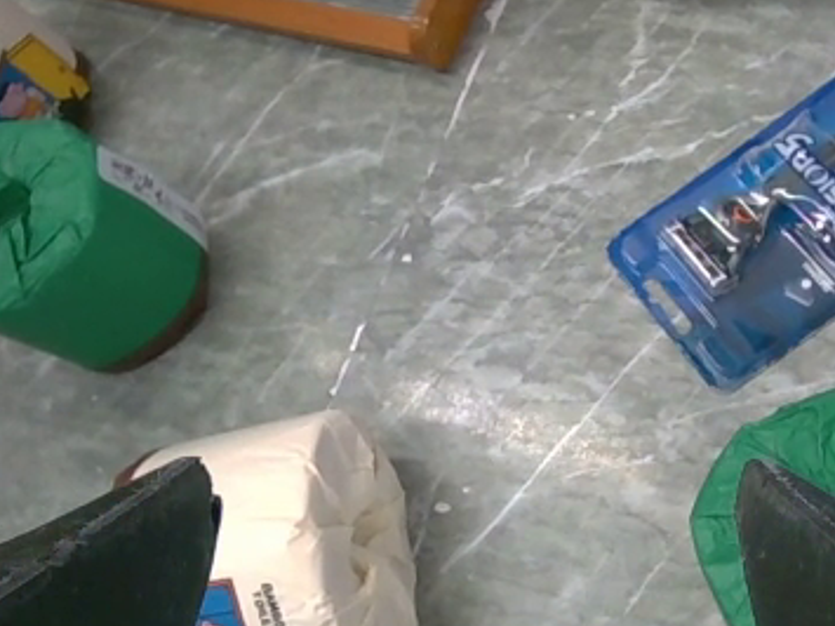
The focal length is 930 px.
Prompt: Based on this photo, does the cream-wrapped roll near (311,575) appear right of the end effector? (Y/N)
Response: N

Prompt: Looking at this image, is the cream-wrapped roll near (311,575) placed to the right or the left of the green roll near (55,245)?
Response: right

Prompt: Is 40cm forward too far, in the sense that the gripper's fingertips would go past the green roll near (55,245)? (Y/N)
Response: Y

